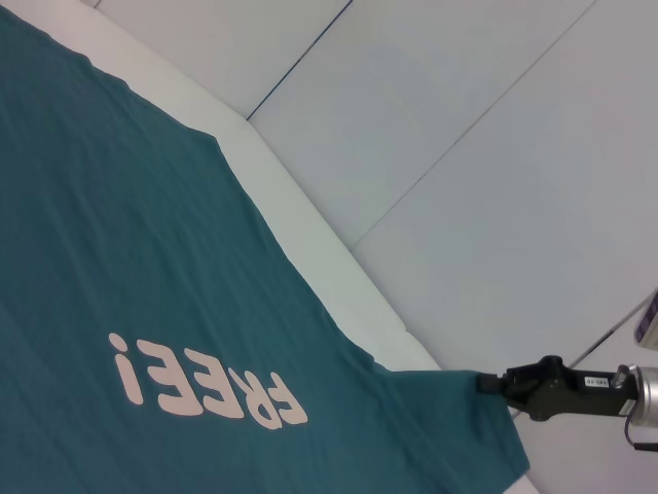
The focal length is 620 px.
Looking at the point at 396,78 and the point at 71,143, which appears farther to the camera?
the point at 396,78

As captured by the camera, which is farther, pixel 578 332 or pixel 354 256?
pixel 354 256

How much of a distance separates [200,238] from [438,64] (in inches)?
25.50

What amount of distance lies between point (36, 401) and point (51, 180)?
0.695 ft

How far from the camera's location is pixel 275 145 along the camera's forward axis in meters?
1.216

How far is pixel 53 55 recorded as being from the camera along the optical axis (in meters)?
0.639

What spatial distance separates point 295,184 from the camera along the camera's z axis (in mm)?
1148

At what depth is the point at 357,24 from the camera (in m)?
1.158

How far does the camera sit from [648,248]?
0.852m

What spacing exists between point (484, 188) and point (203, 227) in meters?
0.540

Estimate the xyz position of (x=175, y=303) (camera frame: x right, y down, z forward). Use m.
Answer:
(-0.104, 0.037, 0.445)

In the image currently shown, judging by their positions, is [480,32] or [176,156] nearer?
[176,156]

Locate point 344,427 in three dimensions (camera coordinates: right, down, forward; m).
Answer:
(0.018, 0.143, 0.509)

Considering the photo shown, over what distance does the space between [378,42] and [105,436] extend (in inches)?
38.40

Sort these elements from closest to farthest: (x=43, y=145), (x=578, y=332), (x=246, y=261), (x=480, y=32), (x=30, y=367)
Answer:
(x=30, y=367) → (x=43, y=145) → (x=246, y=261) → (x=578, y=332) → (x=480, y=32)

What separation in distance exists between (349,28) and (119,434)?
3.315ft

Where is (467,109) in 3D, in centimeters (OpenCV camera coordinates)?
(23.5, -23.1, 102.2)

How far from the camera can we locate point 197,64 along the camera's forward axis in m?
1.108

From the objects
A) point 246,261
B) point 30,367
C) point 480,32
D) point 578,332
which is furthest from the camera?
point 480,32

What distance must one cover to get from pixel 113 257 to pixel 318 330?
10.01 inches

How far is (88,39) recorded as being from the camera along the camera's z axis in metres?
0.807

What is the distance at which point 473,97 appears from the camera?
3.344ft

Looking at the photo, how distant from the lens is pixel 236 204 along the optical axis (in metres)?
0.742
